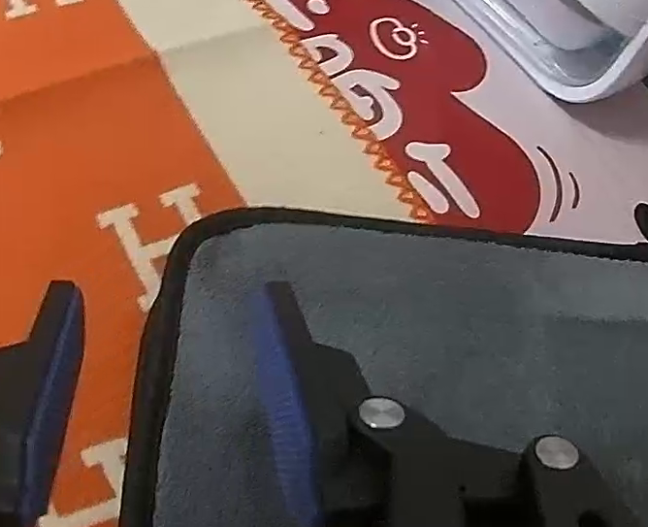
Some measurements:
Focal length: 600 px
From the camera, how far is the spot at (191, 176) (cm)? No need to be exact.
25

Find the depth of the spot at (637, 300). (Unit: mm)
283

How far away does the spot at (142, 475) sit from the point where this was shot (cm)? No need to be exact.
18

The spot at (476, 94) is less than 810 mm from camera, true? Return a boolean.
True

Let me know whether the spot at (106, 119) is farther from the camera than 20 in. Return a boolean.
False

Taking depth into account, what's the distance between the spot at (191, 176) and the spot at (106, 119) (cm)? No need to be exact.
5

